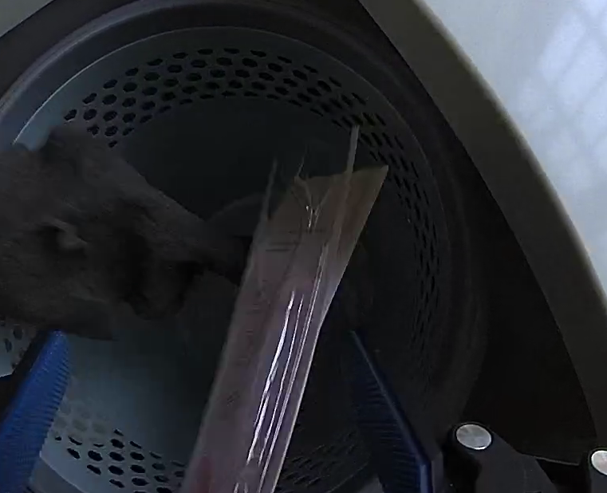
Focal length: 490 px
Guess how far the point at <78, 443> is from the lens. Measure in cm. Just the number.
23.4

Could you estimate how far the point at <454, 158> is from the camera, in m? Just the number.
0.179

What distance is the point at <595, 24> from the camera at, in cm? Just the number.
11.7

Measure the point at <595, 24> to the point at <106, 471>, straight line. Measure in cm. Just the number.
28.3

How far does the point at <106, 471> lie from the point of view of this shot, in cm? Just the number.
22.2

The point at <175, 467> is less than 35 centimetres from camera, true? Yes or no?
yes

